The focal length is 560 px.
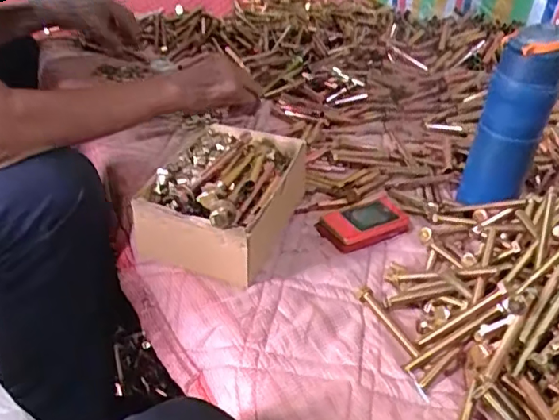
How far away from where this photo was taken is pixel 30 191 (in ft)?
1.957

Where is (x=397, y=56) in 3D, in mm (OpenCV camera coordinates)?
(217, -281, 1034)

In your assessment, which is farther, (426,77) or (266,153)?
(426,77)

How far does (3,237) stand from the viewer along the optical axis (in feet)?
2.043

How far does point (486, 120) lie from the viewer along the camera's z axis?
2.187 feet

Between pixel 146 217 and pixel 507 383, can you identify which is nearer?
pixel 507 383

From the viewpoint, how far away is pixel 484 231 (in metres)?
0.568

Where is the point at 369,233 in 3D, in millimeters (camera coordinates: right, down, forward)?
(104, 28, 652)

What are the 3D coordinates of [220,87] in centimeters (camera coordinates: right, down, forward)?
(-8.0, -16.7, 77.1)

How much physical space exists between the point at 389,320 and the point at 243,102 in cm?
38.2

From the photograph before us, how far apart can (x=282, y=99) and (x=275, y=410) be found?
596 mm

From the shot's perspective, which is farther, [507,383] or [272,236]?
[272,236]

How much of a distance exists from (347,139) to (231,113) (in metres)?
0.184

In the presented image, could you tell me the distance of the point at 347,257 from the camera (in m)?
0.626

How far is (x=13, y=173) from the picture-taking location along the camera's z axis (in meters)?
0.592

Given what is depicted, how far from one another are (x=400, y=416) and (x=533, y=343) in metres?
0.124

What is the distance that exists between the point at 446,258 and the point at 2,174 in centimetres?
49.0

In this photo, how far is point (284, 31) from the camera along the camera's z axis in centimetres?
116.4

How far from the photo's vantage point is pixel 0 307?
2.383ft

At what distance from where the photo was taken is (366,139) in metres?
0.895

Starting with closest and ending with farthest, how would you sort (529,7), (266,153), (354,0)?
(266,153), (529,7), (354,0)

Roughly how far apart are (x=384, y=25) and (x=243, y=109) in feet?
1.654

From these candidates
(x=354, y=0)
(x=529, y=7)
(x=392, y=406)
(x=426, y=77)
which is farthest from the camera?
(x=354, y=0)
